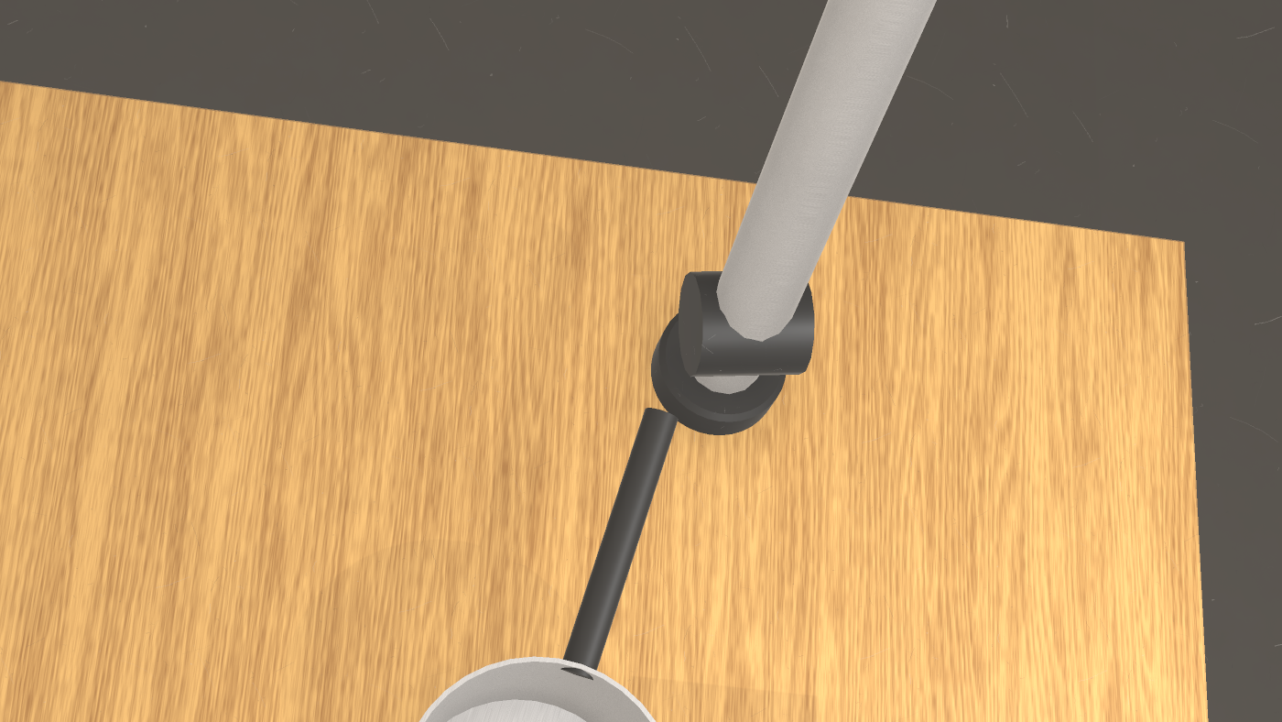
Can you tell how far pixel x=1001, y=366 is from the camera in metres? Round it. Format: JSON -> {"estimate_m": 1.6}
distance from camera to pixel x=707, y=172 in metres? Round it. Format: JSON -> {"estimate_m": 2.4}
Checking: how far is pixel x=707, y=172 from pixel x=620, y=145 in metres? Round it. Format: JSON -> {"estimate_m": 0.1}
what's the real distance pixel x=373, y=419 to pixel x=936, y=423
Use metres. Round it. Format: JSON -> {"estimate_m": 0.4}
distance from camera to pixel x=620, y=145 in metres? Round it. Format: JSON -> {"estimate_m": 2.4}
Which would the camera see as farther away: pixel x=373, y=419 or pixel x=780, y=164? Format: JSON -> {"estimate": "pixel x=373, y=419"}
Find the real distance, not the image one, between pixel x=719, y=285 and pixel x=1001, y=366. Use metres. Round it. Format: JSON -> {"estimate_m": 0.3}
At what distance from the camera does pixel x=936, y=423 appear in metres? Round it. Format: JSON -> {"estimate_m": 1.5}
